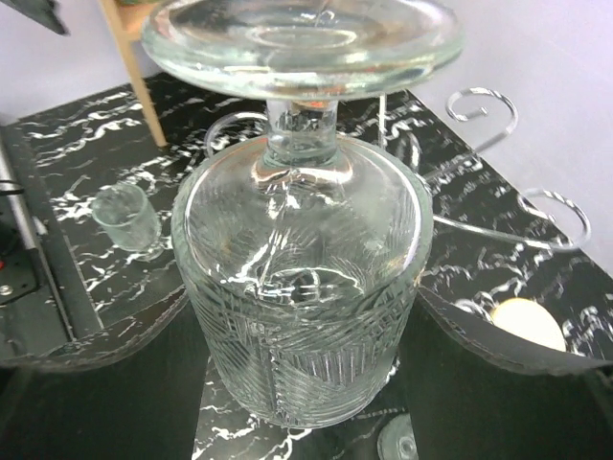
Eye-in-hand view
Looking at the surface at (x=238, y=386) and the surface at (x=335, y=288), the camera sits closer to the surface at (x=335, y=288).
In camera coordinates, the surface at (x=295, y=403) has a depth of 10.9 cm.
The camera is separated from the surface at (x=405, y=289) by 9.0 cm.
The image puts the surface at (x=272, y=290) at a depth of 8.0 cm.
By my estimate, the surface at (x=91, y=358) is 6.8 cm from the camera.
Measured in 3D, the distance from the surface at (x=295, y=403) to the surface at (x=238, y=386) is 1.7 cm.
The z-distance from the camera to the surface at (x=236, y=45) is 6.2 cm.
